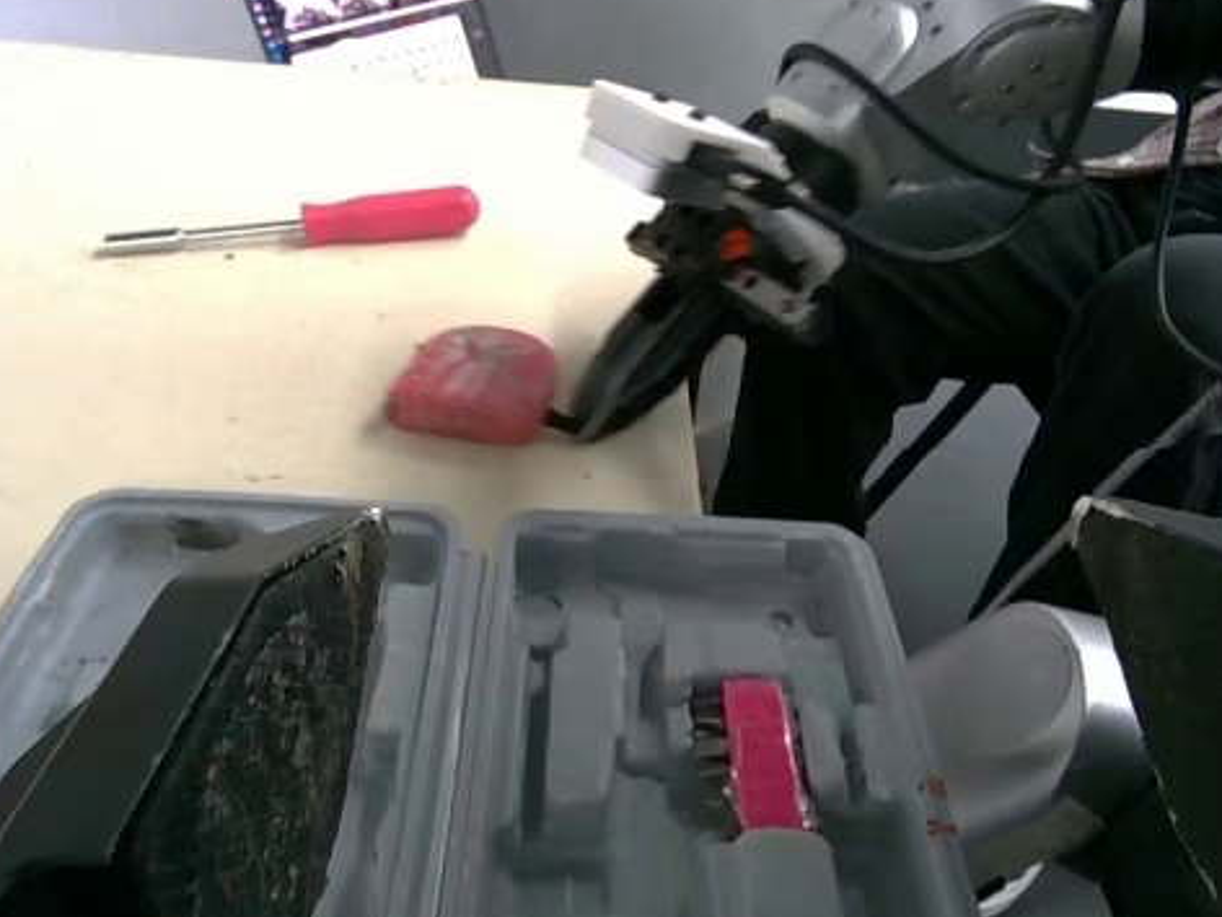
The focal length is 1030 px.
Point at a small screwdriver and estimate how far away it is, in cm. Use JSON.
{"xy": [438, 211], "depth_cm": 50.1}
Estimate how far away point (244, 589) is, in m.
0.073
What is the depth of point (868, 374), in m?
0.967
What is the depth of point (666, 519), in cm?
31.9
